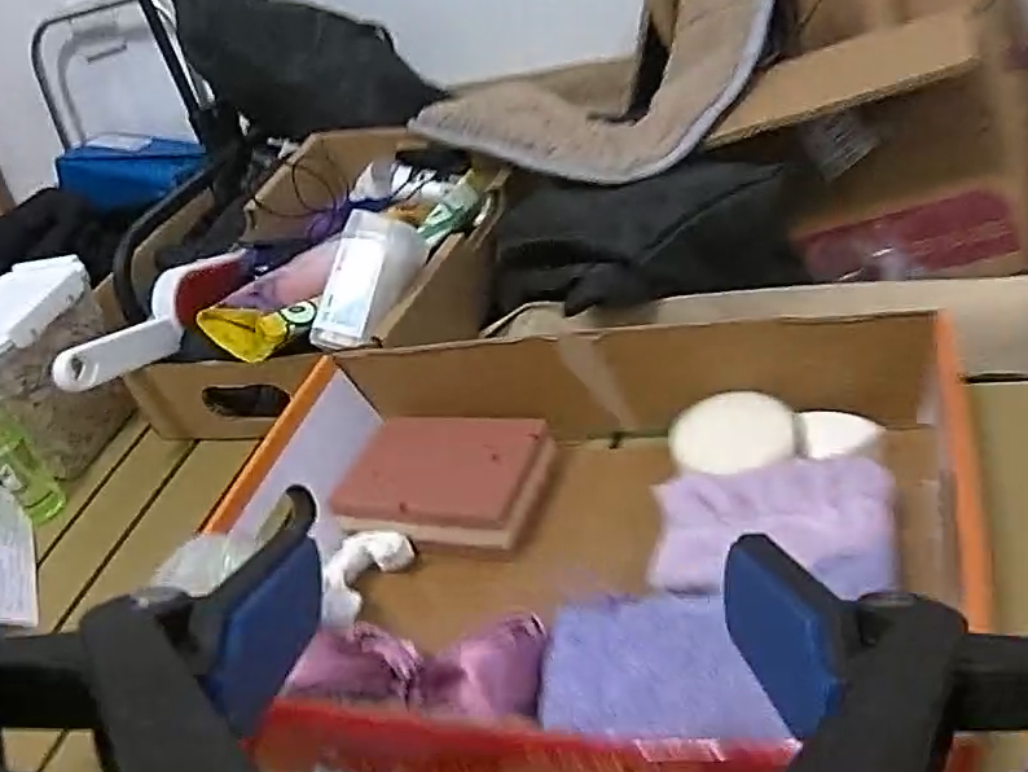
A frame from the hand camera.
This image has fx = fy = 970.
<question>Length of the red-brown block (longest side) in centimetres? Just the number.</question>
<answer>11.0</answer>
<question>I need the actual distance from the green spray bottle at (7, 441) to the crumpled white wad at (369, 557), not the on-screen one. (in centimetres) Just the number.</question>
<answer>28.8</answer>
